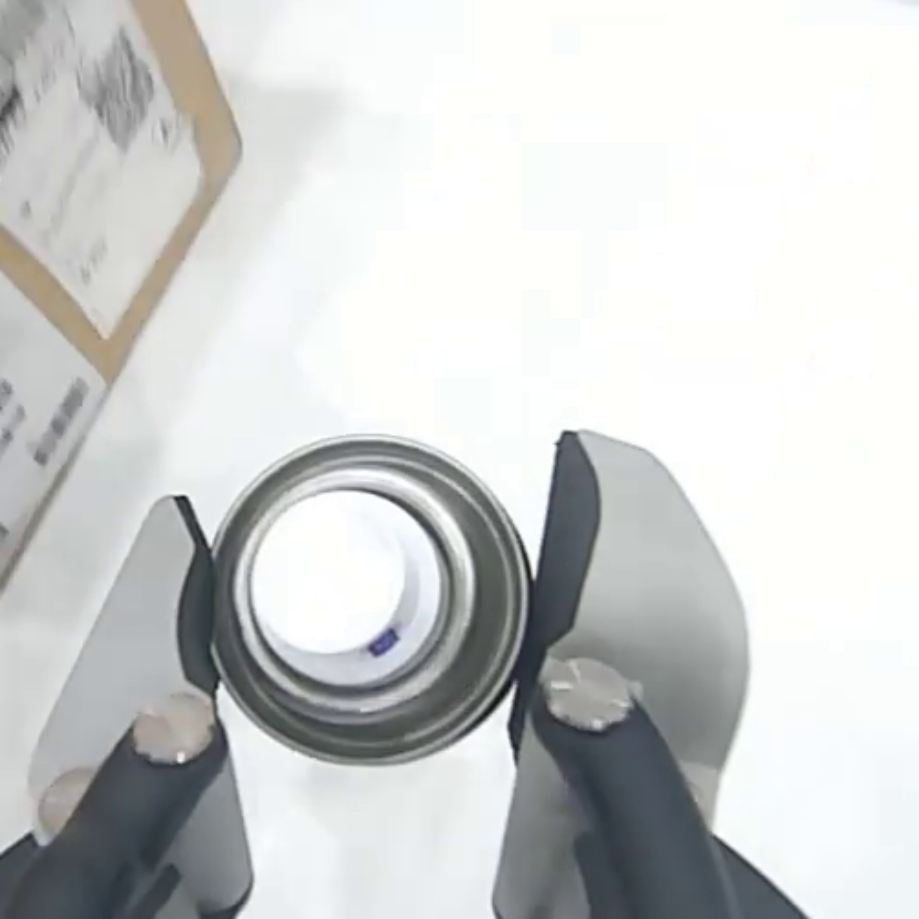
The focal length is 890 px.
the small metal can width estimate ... 38 mm
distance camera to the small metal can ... 102 mm
